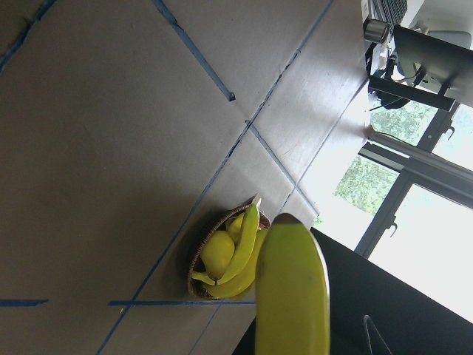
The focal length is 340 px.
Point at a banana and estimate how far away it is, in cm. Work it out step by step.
Position in the image: (293, 299)
Opposite edges: (256, 284), (327, 284)
Span in the image = 327 - 256 = 71 px
Real span ~ 3.0 cm
Distance = focal length * real span / span in the image = 340 * 3.0 / 71 = 14.4 cm
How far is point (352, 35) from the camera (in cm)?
83.1
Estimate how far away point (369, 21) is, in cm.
95.3
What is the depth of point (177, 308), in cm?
77.3
